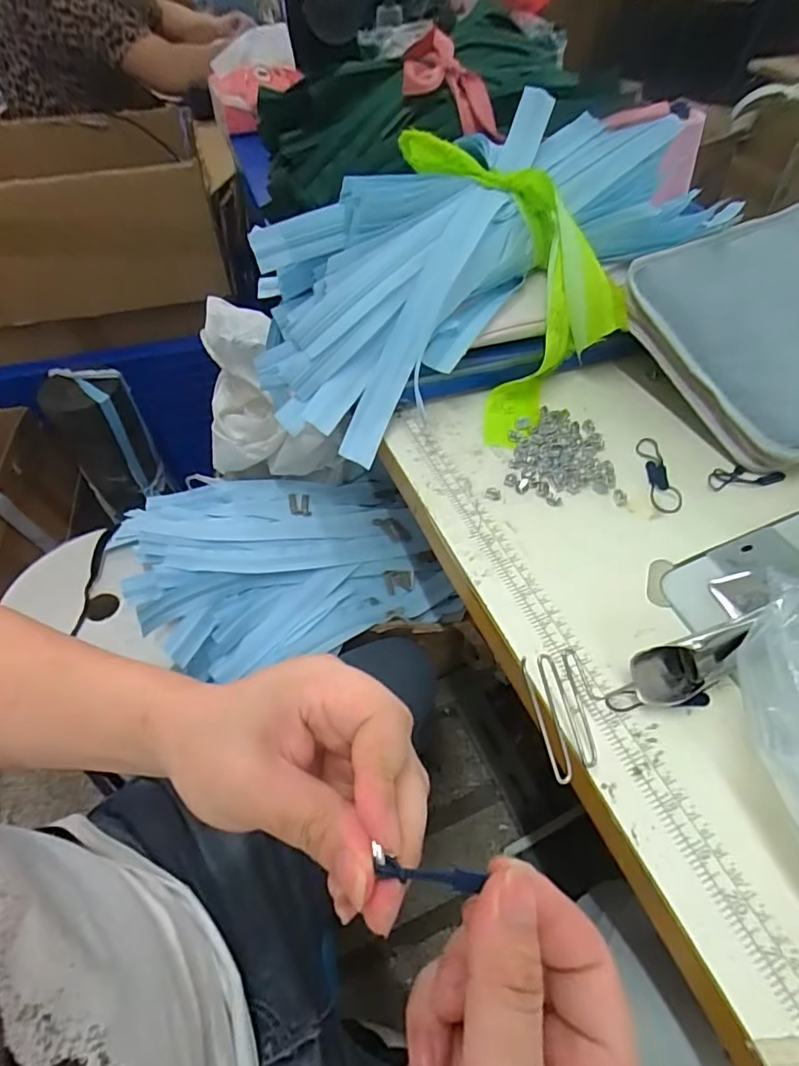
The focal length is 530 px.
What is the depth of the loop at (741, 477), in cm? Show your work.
Opposite edges: (707, 481), (784, 473)
True size: about 6.8 cm
Size in pixels = sqrt((784 - 707)^2 + (481 - 473)^2) = 77 px
Depth = focal length * true size / size in pixels = 530 * 6.8 / 77 = 46.8 cm
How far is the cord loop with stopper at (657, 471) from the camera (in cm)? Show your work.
Opposite edges: (639, 440), (674, 514)
True size: about 7.1 cm
Size in pixels = sqrt((674 - 639)^2 + (514 - 440)^2) = 82 px
Depth = focal length * true size / size in pixels = 530 * 7.1 / 82 = 45.9 cm
